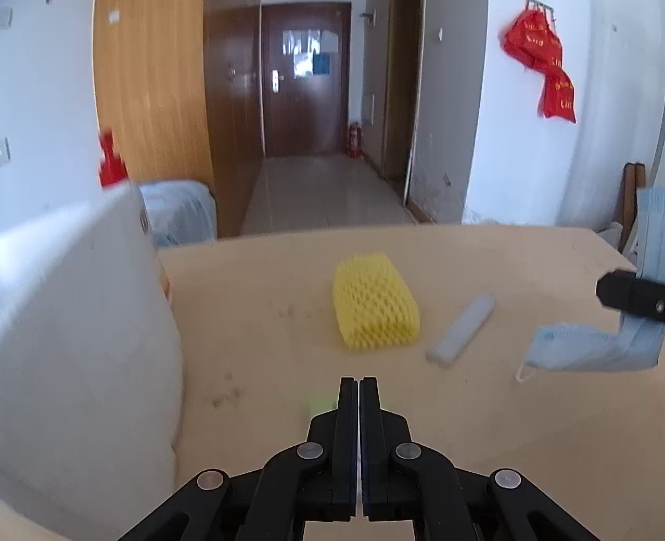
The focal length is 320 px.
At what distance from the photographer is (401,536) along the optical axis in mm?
135

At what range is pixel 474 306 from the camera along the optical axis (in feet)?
0.981

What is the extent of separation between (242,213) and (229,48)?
1.171m

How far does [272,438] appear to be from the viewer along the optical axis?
19.6 cm

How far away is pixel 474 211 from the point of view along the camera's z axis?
1594mm

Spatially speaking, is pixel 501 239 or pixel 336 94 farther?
pixel 336 94

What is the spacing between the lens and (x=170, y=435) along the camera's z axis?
0.580 ft

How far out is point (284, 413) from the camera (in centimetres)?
21.4

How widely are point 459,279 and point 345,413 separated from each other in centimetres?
29.4

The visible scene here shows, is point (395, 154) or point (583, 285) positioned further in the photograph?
point (395, 154)

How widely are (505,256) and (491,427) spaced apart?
27.1 centimetres

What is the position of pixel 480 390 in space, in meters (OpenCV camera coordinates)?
(0.116, 0.094, 0.221)

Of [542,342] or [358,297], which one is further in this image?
[358,297]

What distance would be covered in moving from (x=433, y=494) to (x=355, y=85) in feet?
13.275

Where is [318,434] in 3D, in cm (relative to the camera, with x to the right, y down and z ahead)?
(-0.5, 4.8, 8.6)

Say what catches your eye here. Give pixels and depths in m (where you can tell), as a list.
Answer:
- white foam box (42, 332)
- small white strip (461, 335): 0.268 m
- yellow foam net (373, 306)
- mask (594, 353): 0.124 m

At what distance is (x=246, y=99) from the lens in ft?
7.756

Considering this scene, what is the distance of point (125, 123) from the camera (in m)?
1.195
